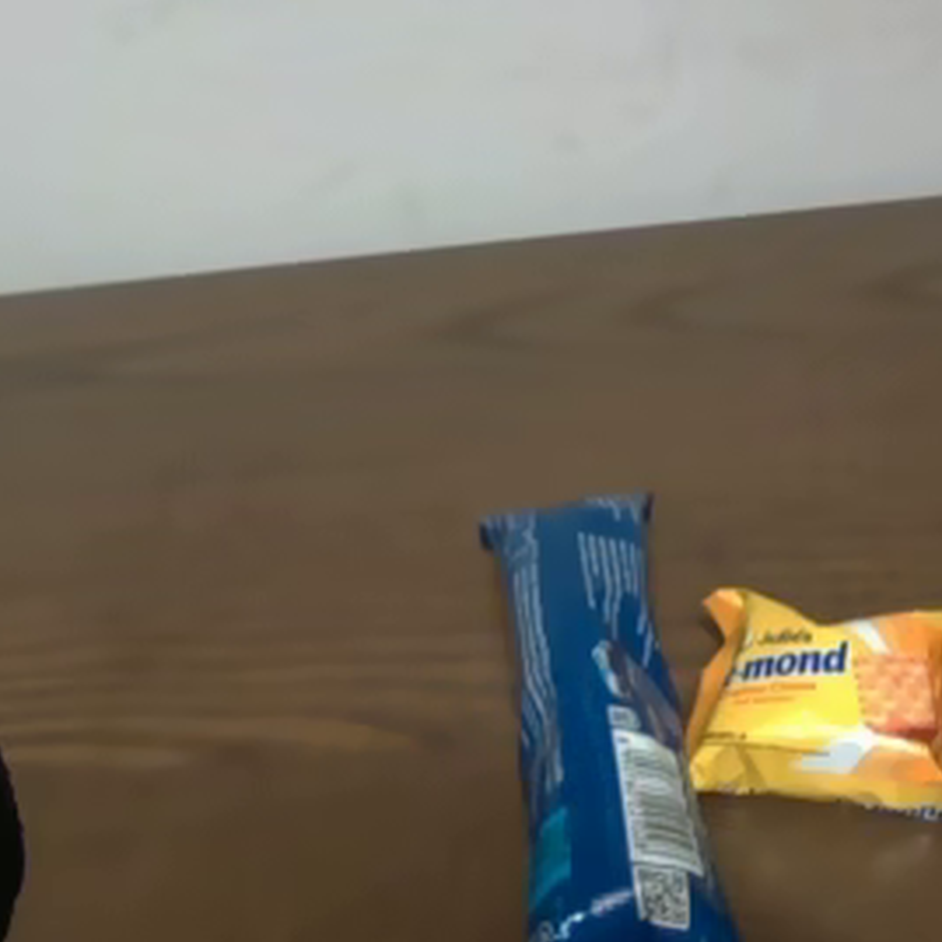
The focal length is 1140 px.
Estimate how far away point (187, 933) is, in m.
0.275
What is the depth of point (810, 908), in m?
0.263
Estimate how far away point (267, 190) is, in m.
0.608
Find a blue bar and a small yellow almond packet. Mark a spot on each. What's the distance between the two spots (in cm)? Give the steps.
Blue bar: at (604, 772), depth: about 25.2 cm
Small yellow almond packet: at (831, 709), depth: about 27.7 cm
Difference in the image plane: about 5.8 cm
Depth difference = 27.7 - 25.2 = 2.5 cm
Total distance = sqrt(difference in the image plane^2 + depth difference^2) = sqrt(5.8^2 + 2.5^2) = 6.3 cm
